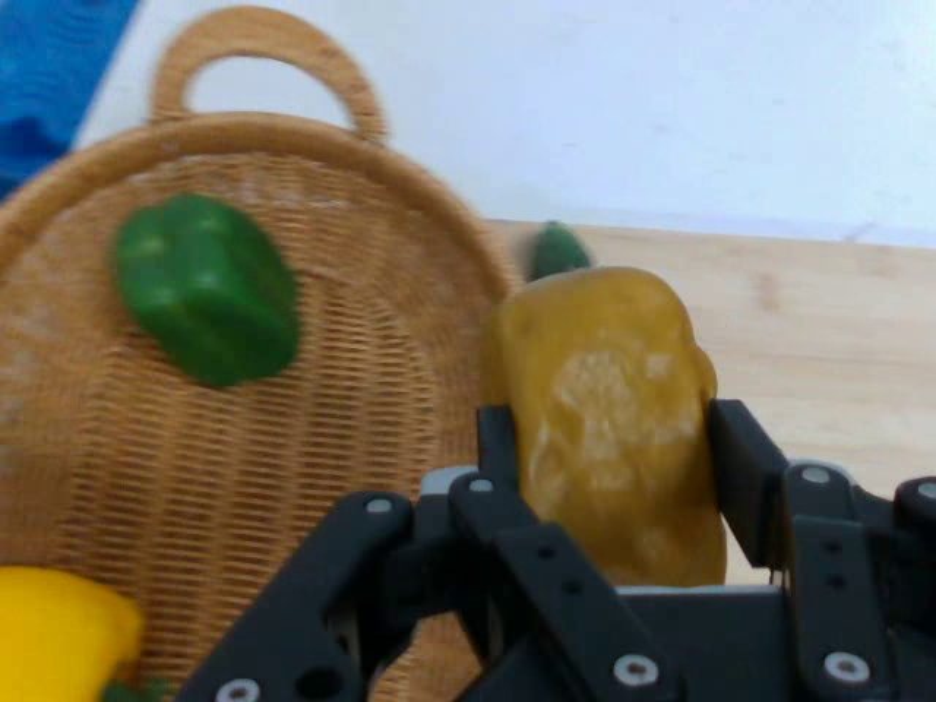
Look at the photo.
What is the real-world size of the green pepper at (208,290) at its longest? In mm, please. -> 99
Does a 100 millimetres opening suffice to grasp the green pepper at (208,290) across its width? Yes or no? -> yes
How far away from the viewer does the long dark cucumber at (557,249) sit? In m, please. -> 0.444
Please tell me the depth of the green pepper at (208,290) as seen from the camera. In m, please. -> 0.375
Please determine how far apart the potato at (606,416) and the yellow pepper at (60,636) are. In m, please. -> 0.257
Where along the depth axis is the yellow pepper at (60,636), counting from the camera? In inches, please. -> 13.2
